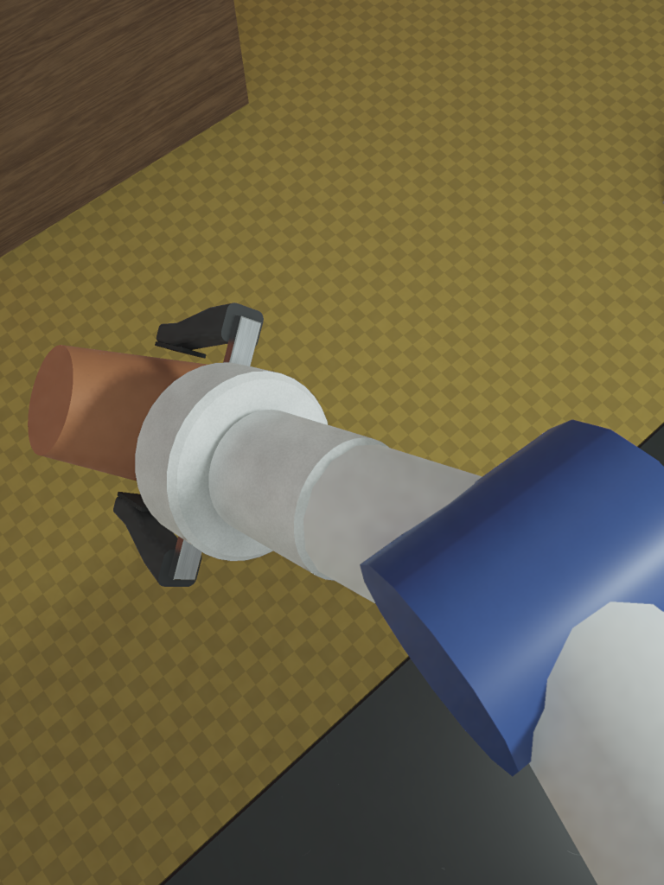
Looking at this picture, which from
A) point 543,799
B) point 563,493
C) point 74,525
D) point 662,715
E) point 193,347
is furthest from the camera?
point 74,525

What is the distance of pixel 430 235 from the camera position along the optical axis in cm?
182.4

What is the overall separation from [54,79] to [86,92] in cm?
9.0

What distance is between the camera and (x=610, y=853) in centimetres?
13.2

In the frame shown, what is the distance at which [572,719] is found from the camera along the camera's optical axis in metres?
0.141

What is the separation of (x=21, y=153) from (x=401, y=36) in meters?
1.221

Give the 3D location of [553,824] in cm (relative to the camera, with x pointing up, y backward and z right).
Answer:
(-29.0, -50.8, 16.9)

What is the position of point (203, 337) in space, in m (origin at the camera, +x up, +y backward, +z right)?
(0.050, -0.316, -0.061)

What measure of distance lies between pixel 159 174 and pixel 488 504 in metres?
1.977

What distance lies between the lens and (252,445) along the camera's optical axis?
0.803ft

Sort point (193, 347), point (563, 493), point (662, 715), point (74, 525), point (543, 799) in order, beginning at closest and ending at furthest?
point (662, 715)
point (563, 493)
point (193, 347)
point (543, 799)
point (74, 525)

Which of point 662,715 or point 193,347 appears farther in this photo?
point 193,347

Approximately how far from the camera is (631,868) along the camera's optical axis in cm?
12.8

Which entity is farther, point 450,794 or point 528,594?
point 450,794

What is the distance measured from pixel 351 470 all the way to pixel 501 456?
144.4 centimetres

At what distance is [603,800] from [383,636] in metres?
1.366

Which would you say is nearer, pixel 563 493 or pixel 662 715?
pixel 662 715

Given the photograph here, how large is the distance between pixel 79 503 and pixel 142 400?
1.339 m

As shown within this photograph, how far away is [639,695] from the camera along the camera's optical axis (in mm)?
137

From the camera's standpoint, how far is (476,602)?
149mm

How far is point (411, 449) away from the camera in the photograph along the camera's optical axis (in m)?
1.605

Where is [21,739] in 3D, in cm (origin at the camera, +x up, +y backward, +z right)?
(-61.6, -138.5, -64.5)

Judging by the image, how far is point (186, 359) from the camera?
169.4cm
